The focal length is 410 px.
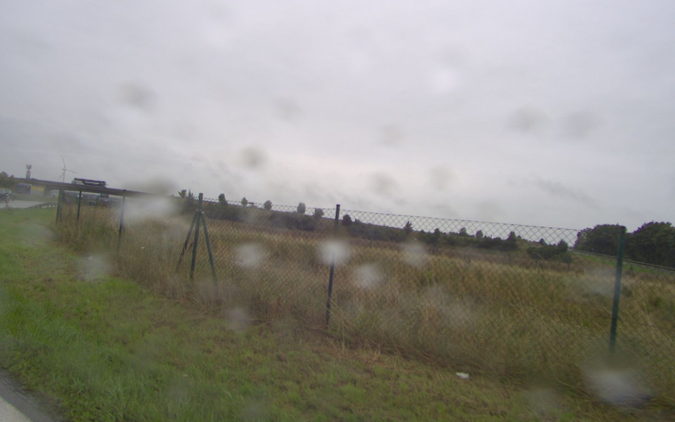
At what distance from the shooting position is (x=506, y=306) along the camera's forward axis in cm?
2761

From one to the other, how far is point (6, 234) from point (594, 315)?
104ft

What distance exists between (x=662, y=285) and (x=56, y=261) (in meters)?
38.4

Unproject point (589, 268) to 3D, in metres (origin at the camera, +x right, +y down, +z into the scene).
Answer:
(22.84, 5.02, 38.28)

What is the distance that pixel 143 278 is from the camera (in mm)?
7739

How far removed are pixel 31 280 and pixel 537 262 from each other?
124 ft

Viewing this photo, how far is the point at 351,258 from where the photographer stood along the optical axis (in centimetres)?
3146

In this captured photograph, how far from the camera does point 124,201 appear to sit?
9079mm

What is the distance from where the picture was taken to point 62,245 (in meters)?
12.0

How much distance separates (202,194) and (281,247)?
25.2m

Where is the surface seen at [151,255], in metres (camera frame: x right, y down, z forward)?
(-3.63, 0.84, 7.85)

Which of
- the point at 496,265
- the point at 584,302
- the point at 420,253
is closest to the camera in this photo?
the point at 584,302

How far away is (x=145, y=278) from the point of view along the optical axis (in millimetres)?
7727

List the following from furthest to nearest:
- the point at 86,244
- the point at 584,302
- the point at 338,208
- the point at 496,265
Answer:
the point at 496,265
the point at 584,302
the point at 86,244
the point at 338,208

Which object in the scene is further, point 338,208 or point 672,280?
point 672,280

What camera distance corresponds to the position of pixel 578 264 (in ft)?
128

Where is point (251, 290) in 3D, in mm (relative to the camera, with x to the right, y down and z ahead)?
(-1291, 1135, 6035)

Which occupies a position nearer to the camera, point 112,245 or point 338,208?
point 338,208

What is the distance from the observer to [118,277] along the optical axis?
8215 mm

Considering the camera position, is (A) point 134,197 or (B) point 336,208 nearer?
(B) point 336,208

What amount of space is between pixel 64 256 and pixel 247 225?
37782mm

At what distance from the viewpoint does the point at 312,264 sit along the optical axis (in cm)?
3004

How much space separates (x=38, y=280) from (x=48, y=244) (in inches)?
239
